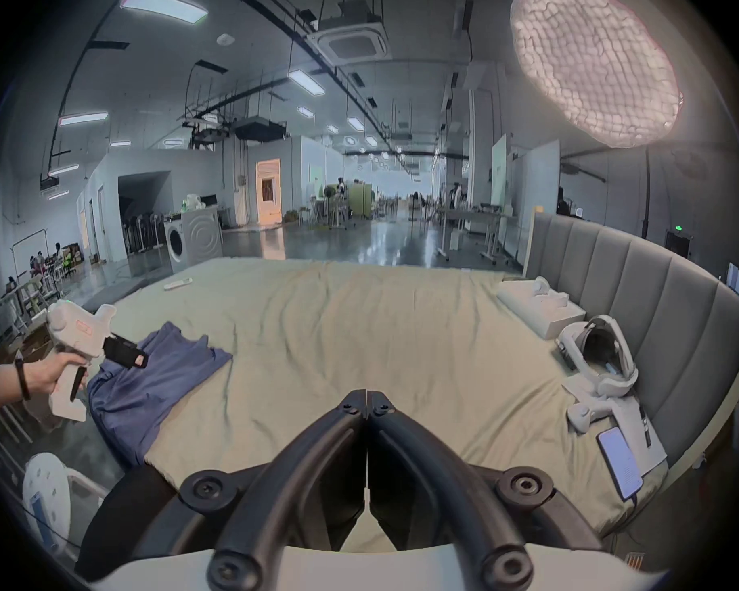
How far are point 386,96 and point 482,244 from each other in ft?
19.052

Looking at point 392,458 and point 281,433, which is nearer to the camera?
point 392,458

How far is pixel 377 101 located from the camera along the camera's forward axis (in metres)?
5.695

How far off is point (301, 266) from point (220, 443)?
932 millimetres

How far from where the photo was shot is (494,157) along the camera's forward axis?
347.4cm

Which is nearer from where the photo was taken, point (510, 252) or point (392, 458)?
point (392, 458)

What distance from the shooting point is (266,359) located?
1.510ft

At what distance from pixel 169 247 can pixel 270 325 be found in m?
2.892

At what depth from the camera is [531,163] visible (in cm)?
240.0

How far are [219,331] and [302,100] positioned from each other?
7.831 meters

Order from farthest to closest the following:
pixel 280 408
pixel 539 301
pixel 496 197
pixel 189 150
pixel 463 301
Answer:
pixel 189 150 → pixel 496 197 → pixel 463 301 → pixel 539 301 → pixel 280 408

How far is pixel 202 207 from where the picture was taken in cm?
233.3

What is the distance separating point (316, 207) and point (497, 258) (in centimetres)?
517.2

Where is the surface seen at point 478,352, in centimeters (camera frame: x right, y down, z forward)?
(26.2, 13.6, 50.0)

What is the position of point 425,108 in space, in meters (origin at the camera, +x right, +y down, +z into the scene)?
(1.843, -6.032, 5.665)

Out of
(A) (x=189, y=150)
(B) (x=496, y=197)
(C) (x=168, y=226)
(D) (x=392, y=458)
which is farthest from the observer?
(A) (x=189, y=150)

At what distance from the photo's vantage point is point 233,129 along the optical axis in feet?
15.616

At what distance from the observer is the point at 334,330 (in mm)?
582

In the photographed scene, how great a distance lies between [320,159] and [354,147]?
118.8 centimetres

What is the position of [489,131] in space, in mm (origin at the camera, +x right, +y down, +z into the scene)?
(3046, -4112, 4302)

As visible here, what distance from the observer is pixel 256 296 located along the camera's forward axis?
29.94 inches

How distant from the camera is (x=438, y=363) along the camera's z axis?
471 mm

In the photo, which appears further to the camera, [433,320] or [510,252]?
[510,252]
